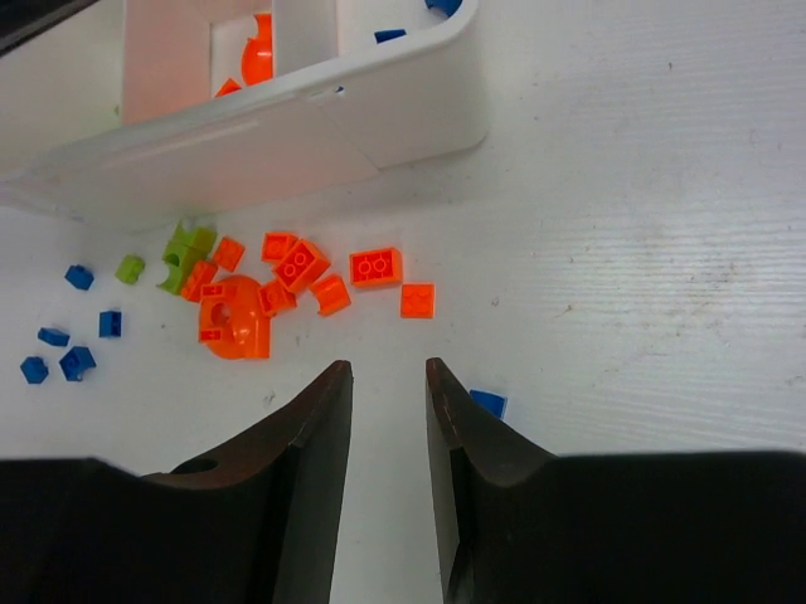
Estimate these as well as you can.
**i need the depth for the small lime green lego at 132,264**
30.1 centimeters or so.

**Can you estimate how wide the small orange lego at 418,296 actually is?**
About 1.6 centimeters.

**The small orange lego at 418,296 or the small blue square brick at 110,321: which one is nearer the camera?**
The small orange lego, it seems.

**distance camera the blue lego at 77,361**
30.4 centimeters from the camera.

